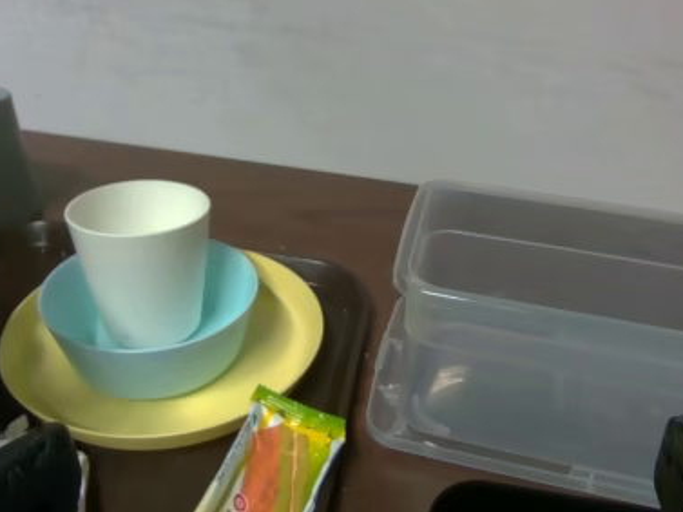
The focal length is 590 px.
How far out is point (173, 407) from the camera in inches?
12.41

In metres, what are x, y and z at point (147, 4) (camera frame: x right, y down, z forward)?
(-0.189, -0.246, 0.576)

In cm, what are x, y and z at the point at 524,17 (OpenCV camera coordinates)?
(16.2, -21.1, 51.3)

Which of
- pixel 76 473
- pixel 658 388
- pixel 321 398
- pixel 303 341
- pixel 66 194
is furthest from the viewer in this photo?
pixel 66 194

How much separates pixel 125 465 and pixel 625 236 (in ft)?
1.002

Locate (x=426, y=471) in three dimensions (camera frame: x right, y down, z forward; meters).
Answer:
(0.043, 0.109, 0.295)

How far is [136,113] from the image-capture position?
0.629m

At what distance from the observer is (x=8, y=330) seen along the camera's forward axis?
34.6cm

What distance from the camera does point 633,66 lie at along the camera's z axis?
51.3cm

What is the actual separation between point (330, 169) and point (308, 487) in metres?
0.403

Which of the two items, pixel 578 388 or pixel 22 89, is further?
pixel 22 89

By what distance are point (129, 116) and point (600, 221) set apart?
1.617 ft

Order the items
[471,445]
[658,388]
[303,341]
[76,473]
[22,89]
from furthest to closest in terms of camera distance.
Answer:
1. [22,89]
2. [303,341]
3. [471,445]
4. [658,388]
5. [76,473]

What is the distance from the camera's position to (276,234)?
0.501 metres

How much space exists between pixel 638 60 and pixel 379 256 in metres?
0.290

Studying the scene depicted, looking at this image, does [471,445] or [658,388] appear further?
[471,445]

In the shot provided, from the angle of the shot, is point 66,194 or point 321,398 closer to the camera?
point 321,398

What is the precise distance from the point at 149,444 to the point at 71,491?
20.5cm

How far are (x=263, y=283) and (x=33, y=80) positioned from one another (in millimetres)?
414

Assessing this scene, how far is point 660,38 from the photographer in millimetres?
498

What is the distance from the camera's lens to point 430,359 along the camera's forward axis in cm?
28.2

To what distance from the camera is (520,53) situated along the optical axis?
528mm

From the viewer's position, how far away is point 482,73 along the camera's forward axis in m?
0.542
